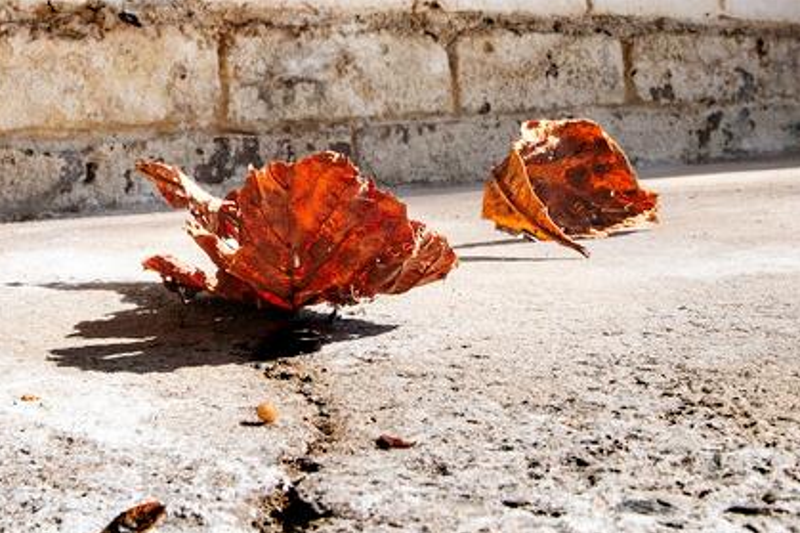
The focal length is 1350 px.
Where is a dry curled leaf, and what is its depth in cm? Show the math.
Pixel: (298, 237)
Endpoints: (138, 169), (451, 249)
Size in pixels = √((451 − 138)² + (249 − 169)²) = 323 px
Physical size ≈ 9.4 cm
Distance = focal length × physical size / size in pixels = 1350 × 9.4 / 323 = 39.3 cm
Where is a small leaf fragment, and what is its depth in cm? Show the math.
Pixel: (566, 186)
Endpoints: (487, 180), (657, 197)
Size in pixels = √((657 − 487)² + (197 − 180)²) = 171 px
Physical size ≈ 7.4 cm
Distance = focal length × physical size / size in pixels = 1350 × 7.4 / 171 = 58.4 cm
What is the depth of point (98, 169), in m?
0.754
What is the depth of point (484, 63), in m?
0.852
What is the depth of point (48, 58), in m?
0.747
